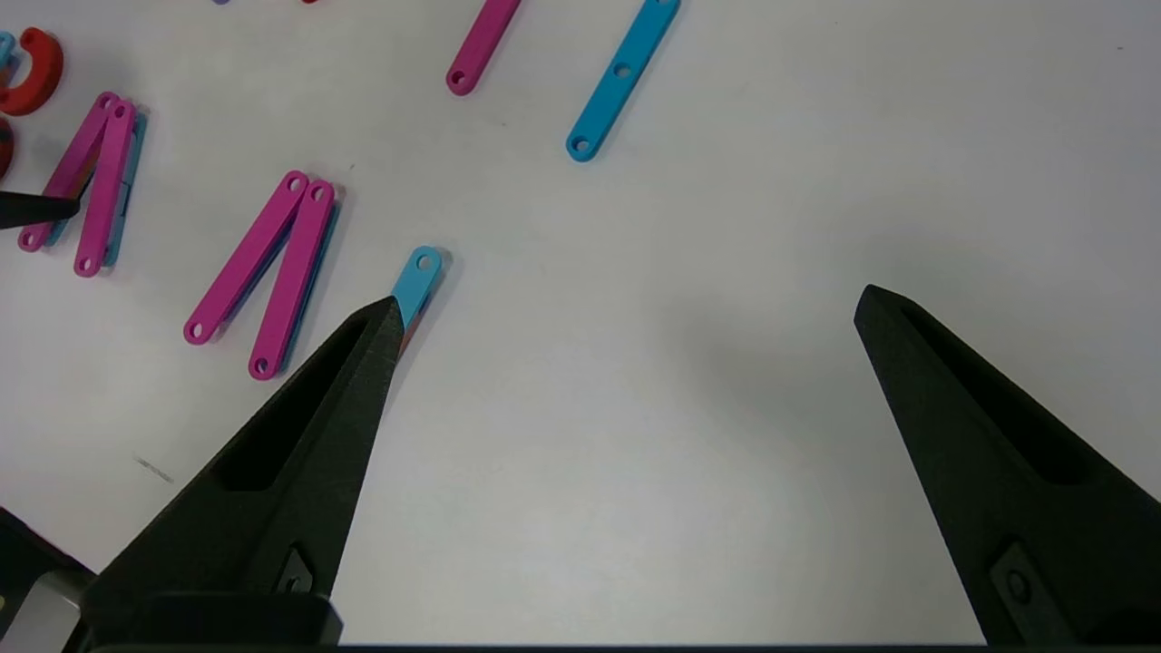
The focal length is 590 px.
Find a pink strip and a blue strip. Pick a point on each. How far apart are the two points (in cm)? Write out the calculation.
Pink strip: at (308, 232), depth: about 36.4 cm
Blue strip: at (582, 134), depth: about 33.9 cm
Difference in the image plane: about 17.7 cm
Depth difference = 36.4 - 33.9 = 2.5 cm
Distance = sqrt(difference in the image plane^2 + depth difference^2) = sqrt(17.7^2 + 2.5^2) = 17.9 cm
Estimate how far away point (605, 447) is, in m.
0.313
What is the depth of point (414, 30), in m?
0.388
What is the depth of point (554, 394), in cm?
32.4
